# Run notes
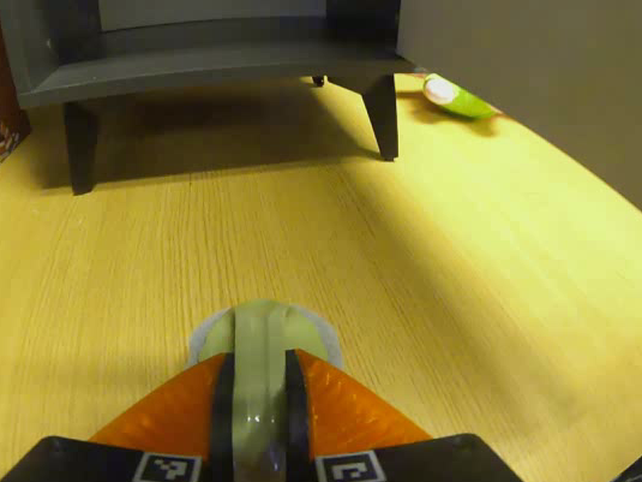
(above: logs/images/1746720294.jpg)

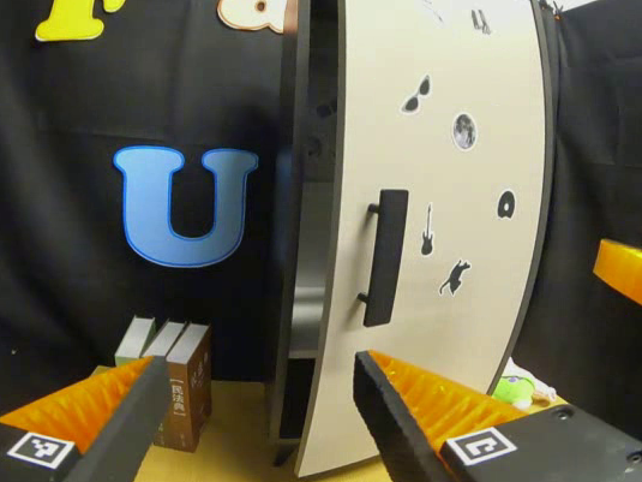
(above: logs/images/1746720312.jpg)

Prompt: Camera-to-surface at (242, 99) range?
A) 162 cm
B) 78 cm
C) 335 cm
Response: B) 78 cm

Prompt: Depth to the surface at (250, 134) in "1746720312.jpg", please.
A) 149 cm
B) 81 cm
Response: B) 81 cm

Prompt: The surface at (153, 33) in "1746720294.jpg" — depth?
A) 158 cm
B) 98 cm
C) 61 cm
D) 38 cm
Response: D) 38 cm

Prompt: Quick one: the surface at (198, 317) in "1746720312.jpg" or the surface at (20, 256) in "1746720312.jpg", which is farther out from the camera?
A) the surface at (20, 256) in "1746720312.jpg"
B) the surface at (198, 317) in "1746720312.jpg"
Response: B) the surface at (198, 317) in "1746720312.jpg"

